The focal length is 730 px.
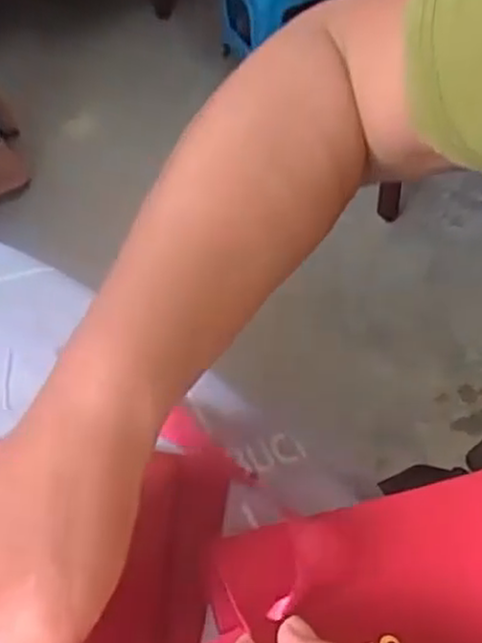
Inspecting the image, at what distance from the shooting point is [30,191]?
78.22 inches

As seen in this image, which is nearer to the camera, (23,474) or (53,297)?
(23,474)

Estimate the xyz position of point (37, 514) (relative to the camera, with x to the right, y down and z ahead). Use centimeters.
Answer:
(-6.0, 5.8, 21.8)

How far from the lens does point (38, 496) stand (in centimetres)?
21.9

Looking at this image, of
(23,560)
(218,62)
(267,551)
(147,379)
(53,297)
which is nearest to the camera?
(23,560)

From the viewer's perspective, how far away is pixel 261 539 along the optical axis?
28.4 cm

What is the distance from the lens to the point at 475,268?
57.64 inches

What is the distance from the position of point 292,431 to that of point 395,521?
4.085ft

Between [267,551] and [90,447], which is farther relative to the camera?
[267,551]

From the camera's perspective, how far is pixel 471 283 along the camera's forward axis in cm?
148.5

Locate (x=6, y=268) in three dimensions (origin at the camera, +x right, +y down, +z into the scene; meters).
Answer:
(-0.140, -0.029, 0.464)

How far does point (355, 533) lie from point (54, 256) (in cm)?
181.7

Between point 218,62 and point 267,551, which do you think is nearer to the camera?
point 267,551

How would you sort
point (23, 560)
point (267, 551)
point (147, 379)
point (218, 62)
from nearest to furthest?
point (23, 560)
point (147, 379)
point (267, 551)
point (218, 62)

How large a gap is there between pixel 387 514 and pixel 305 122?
16.6 centimetres

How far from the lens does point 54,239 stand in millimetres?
2011

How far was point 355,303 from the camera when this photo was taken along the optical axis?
4.848 ft

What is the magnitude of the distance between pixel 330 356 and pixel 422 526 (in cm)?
122.7

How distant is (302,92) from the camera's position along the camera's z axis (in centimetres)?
30.9

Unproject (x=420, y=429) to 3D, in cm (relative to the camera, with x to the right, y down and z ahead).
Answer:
(34.1, 20.7, 135.5)

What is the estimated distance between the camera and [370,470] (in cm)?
130.1

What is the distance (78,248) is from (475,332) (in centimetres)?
107.1

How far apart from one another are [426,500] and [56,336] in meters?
0.23
